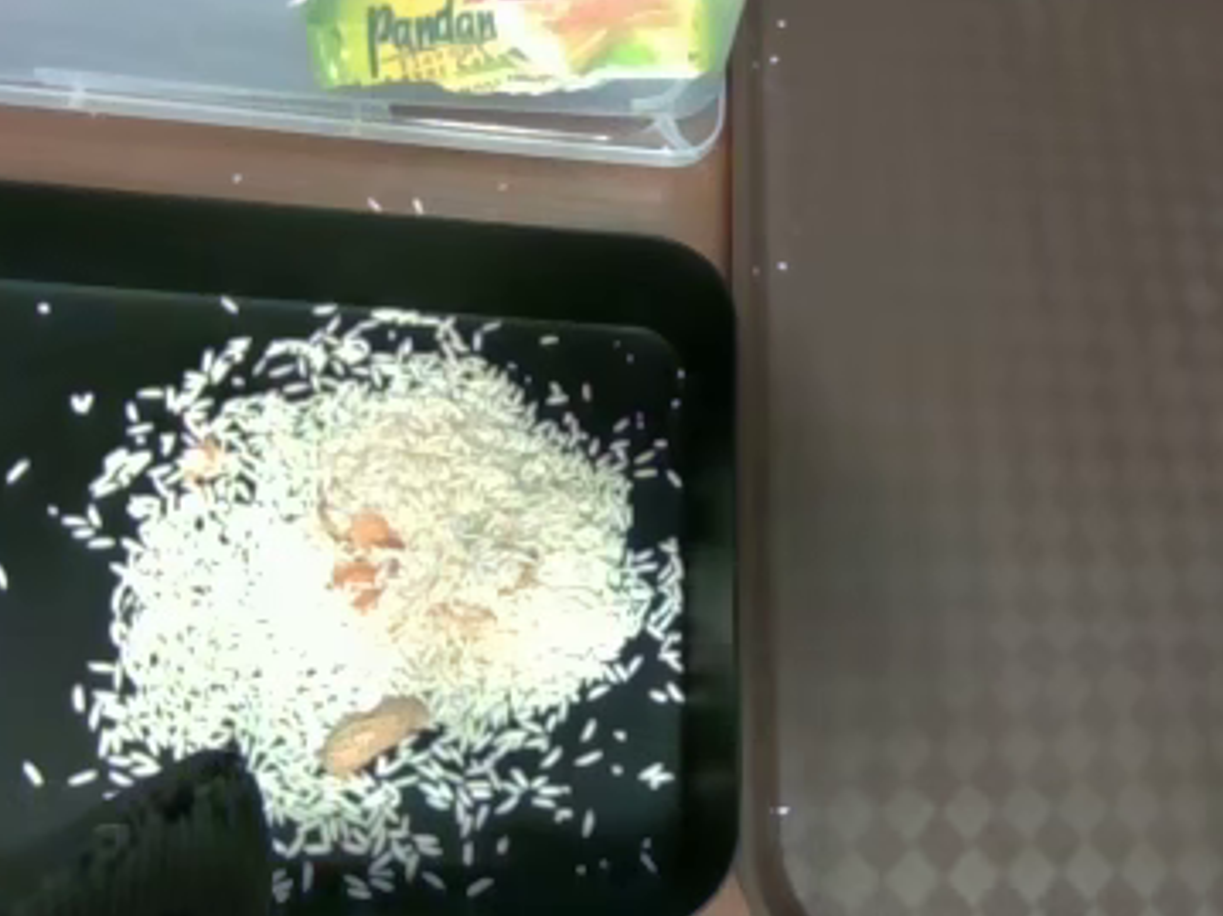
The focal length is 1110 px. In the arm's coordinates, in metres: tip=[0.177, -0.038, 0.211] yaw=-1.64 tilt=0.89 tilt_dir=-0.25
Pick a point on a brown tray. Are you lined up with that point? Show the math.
Brown tray: at (1159, 546)
Where the gripper would land, going straight down: (587, 866)
Offset right in the picture ~ 0.179 m
Offset up in the picture ~ 0.100 m
Picture right, in the arm's axes = (cos(yaw), sin(yaw)) = (cos(-1.64), sin(-1.64)) = (-0.069, -0.998)
Picture up, in the arm's axes = (-sin(yaw), cos(yaw)) = (0.998, -0.069)
Move = offset right * picture right + offset up * picture up = 0.179 * (-0.069, -0.998) + 0.100 * (0.998, -0.069) = (0.087, -0.186) m
Target = tip + move = (0.177, -0.038) + (0.087, -0.186) = (0.264, -0.224) m
Distance to move = sqrt(0.087**2 + (-0.186)**2) = 0.205 m
Lined up (within 0.02 m)? 0.205 >= 0.02, so no
